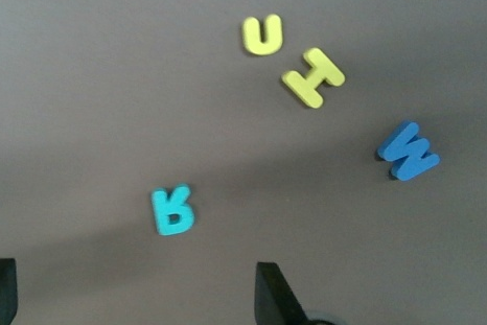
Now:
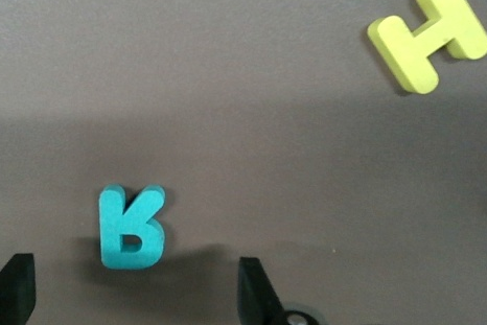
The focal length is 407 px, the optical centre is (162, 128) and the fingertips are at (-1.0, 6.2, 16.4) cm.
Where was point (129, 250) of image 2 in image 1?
[173, 223]
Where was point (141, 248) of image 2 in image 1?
[180, 220]
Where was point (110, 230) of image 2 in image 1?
[160, 213]
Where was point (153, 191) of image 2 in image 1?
[182, 187]
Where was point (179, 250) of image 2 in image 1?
[202, 217]
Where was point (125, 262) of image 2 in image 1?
[172, 230]
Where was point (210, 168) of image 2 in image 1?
[212, 168]
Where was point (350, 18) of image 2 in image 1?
[271, 73]
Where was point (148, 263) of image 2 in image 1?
[186, 228]
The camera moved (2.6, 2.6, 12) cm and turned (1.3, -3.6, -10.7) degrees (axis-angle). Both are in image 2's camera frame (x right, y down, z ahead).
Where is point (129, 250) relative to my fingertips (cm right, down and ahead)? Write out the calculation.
Match in image 1: (173, 223)
Lens distortion: small
Corrected for the turn = (173, 223) rotated by (-1.3, 3.6, 10.7) degrees = (180, 236)
Shift in x = 180 - 129 = 51 px
Pixels from centre = 180 - 162 = 18 px
Depth = (focal length × move right - pixels from centre × move ahead) / shift = (407 × 2.6 - 18 × 12) / 51 = (1058.2 - 216) / 51 = 842.2 / 51 = 16.5 cm
Right of the camera = (x - centre x) × depth / focal length = (129 - 162) × 16.5 / 407 = -1.3 cm
Down from the camera = (y - centre y) × depth / focal length = (250 - 128) × 16.5 / 407 = 4.9 cm
From the fingertips = (right, down, depth) - fingertips = (-1.3, 4.9, 16.5) - (-1.0, 6.2, 16.4) = (-0.3, -1.3, 0.1) cm
Between the fingers? maybe
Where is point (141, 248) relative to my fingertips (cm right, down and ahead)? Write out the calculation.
Match in image 1: (180, 220)
Lens distortion: small
Corrected for the turn = (180, 220) rotated by (-1.3, 3.6, 10.7) degrees = (187, 234)
Shift in x = 187 - 141 = 46 px
Pixels from centre = 187 - 162 = 25 px
Depth = (focal length × move right - pixels from centre × move ahead) / shift = (407 × 2.6 - 25 × 12) / 46 = (1058.2 - 300) / 46 = 758.2 / 46 = 16.5 cm
Right of the camera = (x - centre x) × depth / focal length = (141 - 162) × 16.5 / 407 = -0.9 cm
Down from the camera = (y - centre y) × depth / focal length = (248 - 128) × 16.5 / 407 = 4.9 cm
From the fingertips = (right, down, depth) - fingertips = (-0.9, 4.9, 16.5) - (-1.0, 6.2, 16.4) = (0.1, -1.3, 0.1) cm
Between the fingers? maybe
